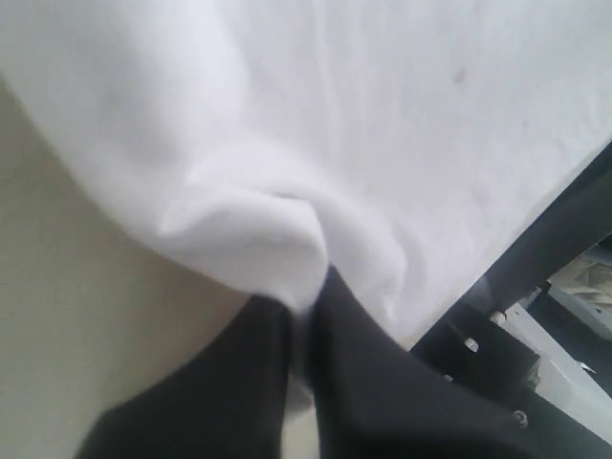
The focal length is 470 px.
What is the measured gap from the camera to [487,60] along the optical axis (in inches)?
6.56

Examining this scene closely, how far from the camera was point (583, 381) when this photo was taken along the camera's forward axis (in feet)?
1.764

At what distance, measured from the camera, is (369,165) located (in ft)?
0.493

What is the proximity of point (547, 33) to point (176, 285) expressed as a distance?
0.167 m

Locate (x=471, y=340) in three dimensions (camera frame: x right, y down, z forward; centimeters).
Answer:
(11.5, 9.1, 32.5)

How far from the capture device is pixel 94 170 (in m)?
0.098

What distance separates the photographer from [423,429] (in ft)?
0.196

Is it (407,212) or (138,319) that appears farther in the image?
(407,212)

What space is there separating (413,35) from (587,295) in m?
1.862

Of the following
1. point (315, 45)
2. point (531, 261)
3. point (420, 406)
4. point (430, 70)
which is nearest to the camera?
point (420, 406)

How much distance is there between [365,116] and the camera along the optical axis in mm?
139

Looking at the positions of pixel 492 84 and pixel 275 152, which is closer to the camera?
pixel 275 152

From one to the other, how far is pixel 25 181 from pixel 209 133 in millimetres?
38

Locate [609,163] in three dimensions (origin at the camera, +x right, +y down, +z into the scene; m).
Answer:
(0.239, -0.035, 0.372)

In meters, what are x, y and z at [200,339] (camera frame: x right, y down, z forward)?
(-0.029, 0.037, 0.133)

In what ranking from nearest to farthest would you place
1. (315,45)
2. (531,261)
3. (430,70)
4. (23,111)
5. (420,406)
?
(420,406), (23,111), (315,45), (430,70), (531,261)

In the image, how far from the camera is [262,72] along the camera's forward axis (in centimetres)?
11.3

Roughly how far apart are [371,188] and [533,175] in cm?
10.9

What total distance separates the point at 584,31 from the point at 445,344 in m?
0.214

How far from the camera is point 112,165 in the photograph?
9.9cm

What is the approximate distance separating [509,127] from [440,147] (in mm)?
45

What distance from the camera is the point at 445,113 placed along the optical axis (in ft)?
0.538

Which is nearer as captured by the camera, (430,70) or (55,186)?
(55,186)
